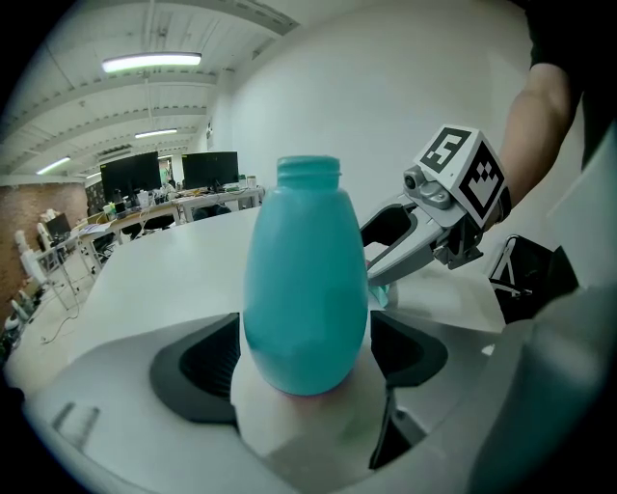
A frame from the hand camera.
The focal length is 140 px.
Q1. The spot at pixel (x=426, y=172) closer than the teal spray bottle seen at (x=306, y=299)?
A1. No

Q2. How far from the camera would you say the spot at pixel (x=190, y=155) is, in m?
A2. Approx. 1.087 meters

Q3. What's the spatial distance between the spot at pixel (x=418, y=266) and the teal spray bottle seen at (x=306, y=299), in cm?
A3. Approx. 14.1 centimeters

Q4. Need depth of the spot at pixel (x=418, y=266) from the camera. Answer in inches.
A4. Approx. 5.1 inches

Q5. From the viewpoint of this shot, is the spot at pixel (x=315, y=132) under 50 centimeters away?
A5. No

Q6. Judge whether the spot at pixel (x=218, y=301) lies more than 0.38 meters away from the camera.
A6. No

